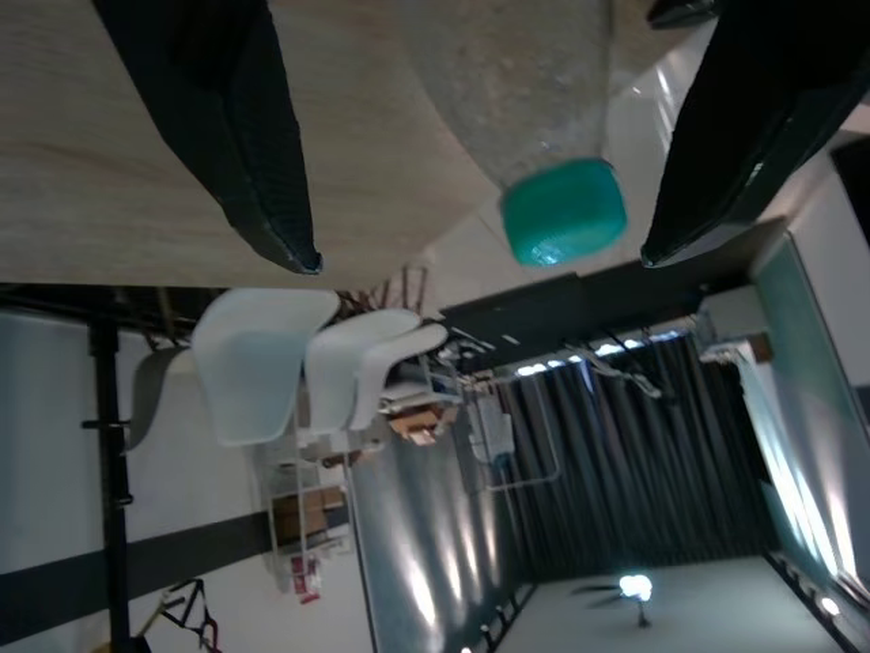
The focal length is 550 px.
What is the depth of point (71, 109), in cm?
32.7
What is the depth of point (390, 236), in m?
0.589
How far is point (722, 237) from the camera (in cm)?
9.6
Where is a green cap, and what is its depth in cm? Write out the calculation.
Pixel: (563, 214)
Endpoints: (506, 230), (620, 194)
Span in pixels = sqrt((620 - 506)**2 + (230 - 194)**2) = 120 px
Physical span ~ 2.3 cm
Depth = focal length * physical span / span in pixels = 550 * 2.3 / 120 = 10.5 cm
